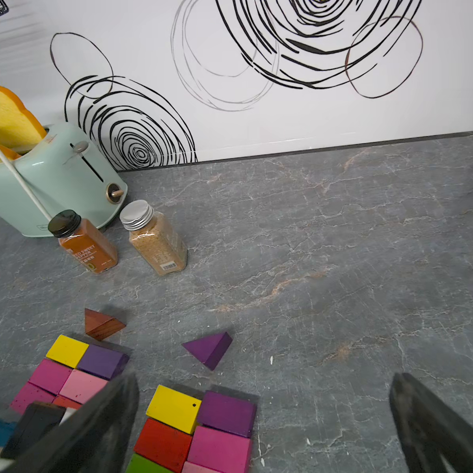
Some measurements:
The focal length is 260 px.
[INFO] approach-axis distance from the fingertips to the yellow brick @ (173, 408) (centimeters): 12.1
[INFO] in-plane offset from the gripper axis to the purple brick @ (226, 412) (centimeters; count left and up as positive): (4.3, -19.7)
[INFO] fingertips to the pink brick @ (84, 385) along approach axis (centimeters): 15.5
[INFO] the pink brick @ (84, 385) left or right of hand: left
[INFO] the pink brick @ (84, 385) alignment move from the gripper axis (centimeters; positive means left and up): (22.9, -21.8)
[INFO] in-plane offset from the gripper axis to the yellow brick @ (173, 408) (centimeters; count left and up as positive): (10.3, -20.6)
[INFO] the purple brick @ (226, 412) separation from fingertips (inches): 9.1
